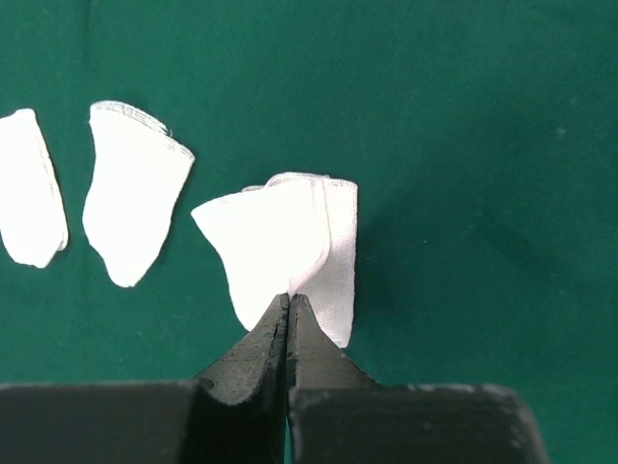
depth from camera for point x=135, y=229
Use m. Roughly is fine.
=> The estimated depth of point x=135, y=229 from the camera is 0.18 metres.
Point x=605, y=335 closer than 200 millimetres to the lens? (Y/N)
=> Y
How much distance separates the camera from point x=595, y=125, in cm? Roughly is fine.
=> Seen from the camera, point x=595, y=125 lies at a depth of 12 centimetres.
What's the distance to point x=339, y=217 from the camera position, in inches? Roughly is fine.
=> The camera is separated from point x=339, y=217 by 6 inches.
